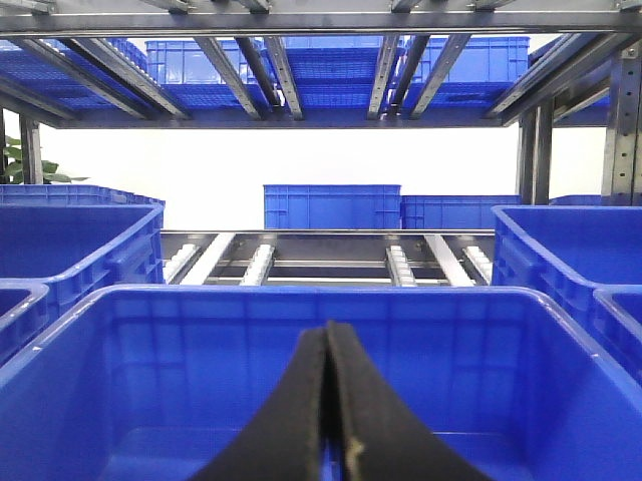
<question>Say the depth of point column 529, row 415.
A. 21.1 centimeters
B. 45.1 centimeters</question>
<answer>B</answer>
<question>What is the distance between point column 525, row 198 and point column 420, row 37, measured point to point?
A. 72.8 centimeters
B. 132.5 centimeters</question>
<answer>A</answer>
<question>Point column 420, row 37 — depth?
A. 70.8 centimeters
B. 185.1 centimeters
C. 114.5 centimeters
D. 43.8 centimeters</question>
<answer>C</answer>
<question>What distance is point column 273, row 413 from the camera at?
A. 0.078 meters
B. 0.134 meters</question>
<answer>A</answer>
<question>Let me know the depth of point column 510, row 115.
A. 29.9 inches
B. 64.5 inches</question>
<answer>B</answer>
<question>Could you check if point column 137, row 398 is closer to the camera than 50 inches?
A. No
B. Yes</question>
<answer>B</answer>
